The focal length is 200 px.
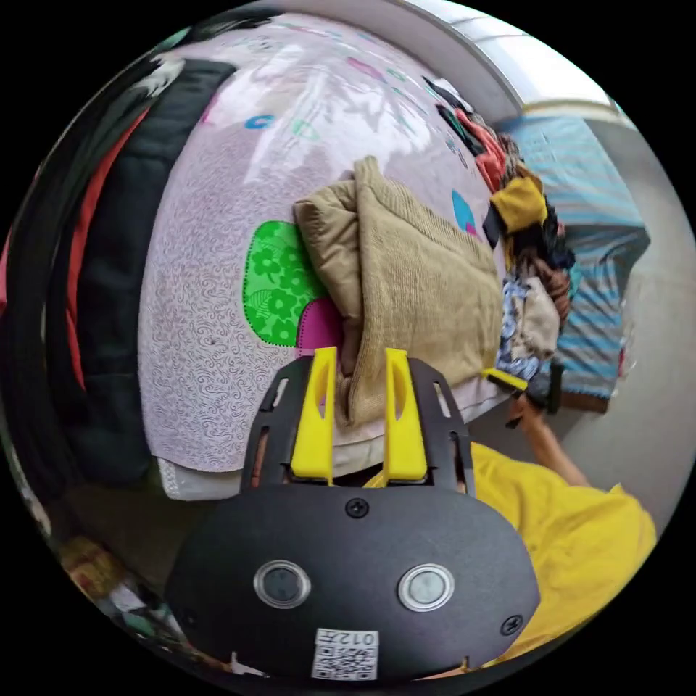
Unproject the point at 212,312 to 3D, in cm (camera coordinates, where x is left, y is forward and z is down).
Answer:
(10.9, 13.7, -3.3)

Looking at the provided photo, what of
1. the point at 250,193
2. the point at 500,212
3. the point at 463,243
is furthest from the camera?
the point at 500,212

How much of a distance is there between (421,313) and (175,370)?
261 mm

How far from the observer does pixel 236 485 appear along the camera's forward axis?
0.17 meters

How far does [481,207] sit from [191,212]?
75.9 centimetres

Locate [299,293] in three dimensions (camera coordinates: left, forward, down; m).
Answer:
(0.051, 0.192, -0.060)

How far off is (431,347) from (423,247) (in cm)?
13.7

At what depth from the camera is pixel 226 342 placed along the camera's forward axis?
0.479 feet

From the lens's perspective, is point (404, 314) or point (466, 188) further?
point (466, 188)

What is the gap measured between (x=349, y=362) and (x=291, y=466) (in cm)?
15.5

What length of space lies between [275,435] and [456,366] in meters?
0.35

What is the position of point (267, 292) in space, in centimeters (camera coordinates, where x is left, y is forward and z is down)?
(7.5, 16.9, -5.5)

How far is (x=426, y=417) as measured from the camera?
0.08m

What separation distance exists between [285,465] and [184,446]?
14.8 cm

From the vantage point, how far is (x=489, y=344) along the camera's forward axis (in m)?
0.42

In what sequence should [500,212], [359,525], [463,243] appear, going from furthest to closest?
[500,212] > [463,243] > [359,525]

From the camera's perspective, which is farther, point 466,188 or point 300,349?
point 466,188

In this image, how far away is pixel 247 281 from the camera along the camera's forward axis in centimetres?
15.3

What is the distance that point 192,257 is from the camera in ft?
0.42

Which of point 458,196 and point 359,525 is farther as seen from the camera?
point 458,196

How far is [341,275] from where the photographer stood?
0.18m

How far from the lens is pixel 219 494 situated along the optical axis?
16.3cm

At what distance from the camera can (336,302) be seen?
0.20 meters
